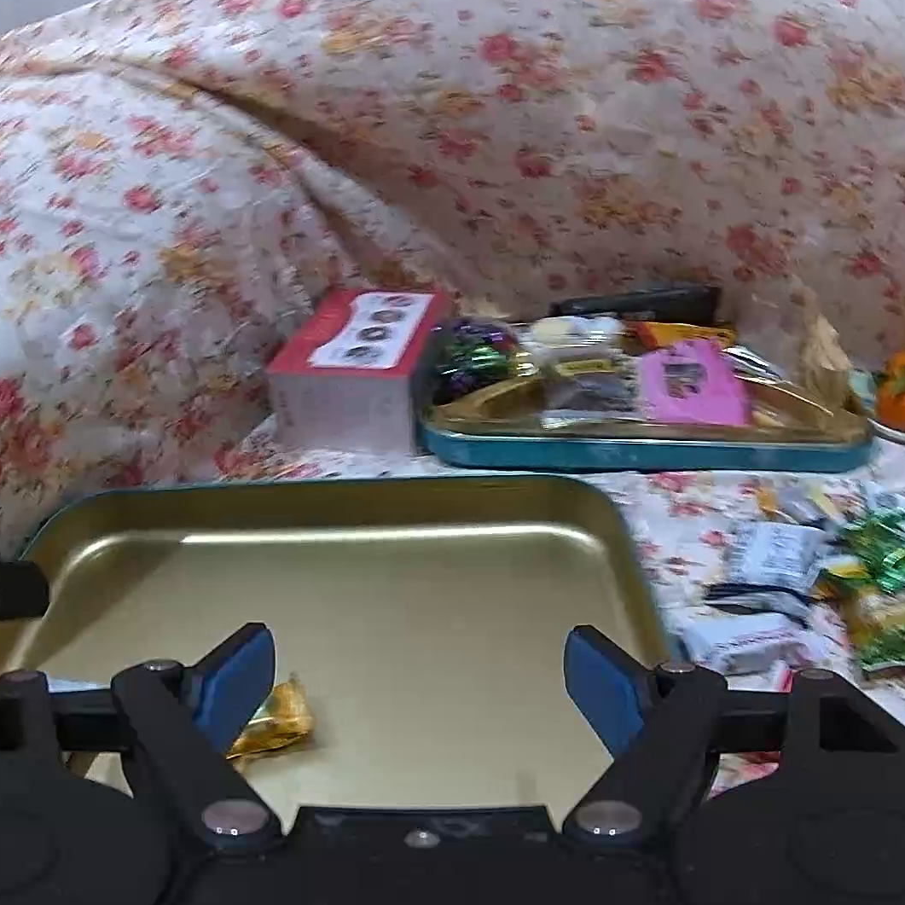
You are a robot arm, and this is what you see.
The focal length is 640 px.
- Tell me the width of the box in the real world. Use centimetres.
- 11.1 cm.
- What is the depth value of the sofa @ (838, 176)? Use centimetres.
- 36.3 cm.
